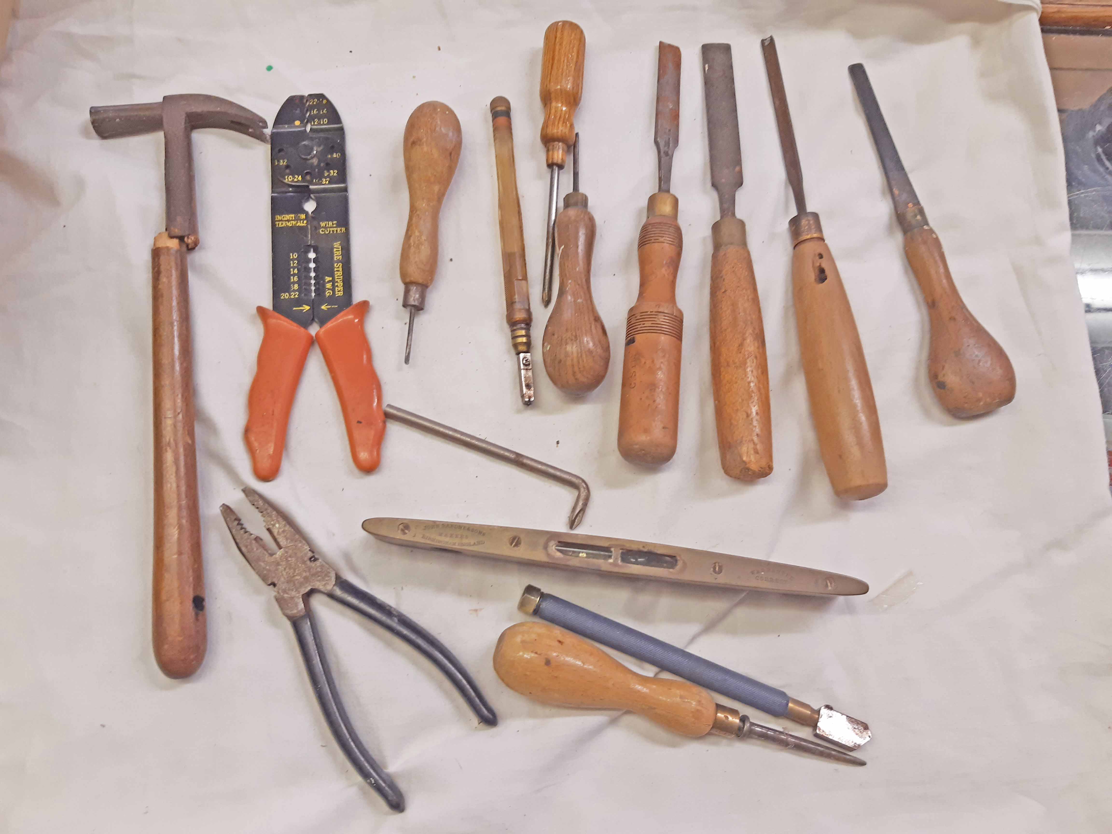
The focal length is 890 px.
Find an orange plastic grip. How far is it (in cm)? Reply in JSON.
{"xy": [355, 384], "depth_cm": 51.2}
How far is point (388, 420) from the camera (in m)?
0.51
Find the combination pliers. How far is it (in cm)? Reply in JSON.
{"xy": [294, 605], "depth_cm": 46.5}
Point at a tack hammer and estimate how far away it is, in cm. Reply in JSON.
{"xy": [174, 366], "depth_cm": 49.2}
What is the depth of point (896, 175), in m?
0.56
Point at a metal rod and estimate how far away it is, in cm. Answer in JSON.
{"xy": [500, 456], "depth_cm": 50.3}
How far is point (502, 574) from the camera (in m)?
0.49
